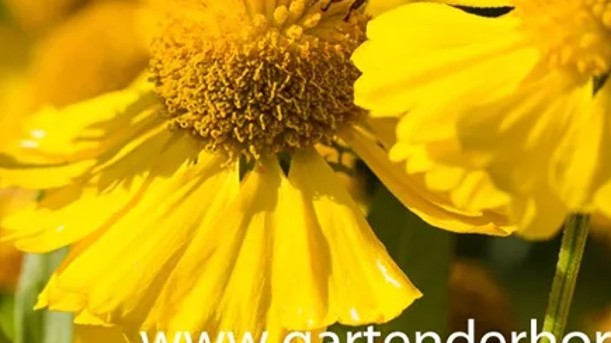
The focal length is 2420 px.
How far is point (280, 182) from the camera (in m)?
0.232
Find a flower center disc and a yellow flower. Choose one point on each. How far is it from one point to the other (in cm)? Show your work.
Flower center disc: at (257, 56), depth ≈ 23.2 cm
Yellow flower: at (224, 173), depth ≈ 23.4 cm
Gap in the image plane ≈ 1.2 cm
Depth gap = 23.4 - 23.2 = 0.2 cm
Straight-line distance = √(gap in the image plane² + depth gap²) = √(1.2² + 0.2²) = 1.2 cm
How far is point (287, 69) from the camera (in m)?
0.231
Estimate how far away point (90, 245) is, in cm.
22.9
